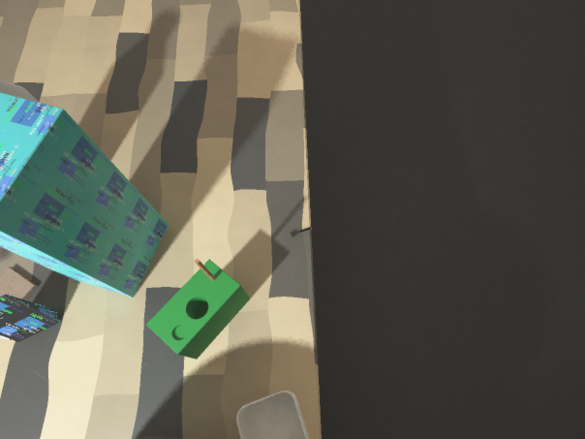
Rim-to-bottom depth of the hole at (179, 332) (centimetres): 0.3
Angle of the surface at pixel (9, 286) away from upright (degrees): 90
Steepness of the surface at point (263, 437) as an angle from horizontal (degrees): 0
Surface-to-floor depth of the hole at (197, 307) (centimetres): 3.0
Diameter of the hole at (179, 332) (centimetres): 1.5
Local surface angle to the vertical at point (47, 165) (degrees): 0
